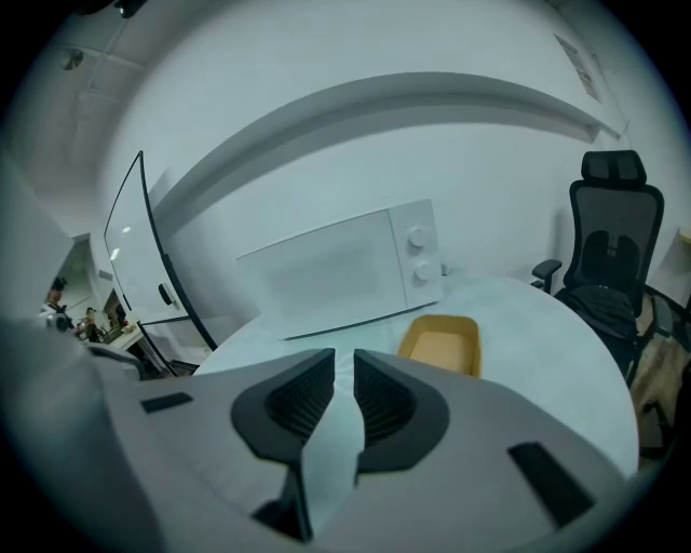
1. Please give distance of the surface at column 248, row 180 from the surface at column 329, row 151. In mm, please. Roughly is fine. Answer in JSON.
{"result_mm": 411}
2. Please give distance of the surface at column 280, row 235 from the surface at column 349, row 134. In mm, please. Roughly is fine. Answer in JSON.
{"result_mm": 546}
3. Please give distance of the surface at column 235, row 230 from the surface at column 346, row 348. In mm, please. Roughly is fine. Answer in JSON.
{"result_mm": 810}
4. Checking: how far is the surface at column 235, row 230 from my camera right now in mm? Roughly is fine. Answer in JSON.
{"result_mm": 755}
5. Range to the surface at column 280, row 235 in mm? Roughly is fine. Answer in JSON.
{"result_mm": 738}
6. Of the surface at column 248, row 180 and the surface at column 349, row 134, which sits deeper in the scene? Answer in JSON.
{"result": "surface at column 248, row 180"}
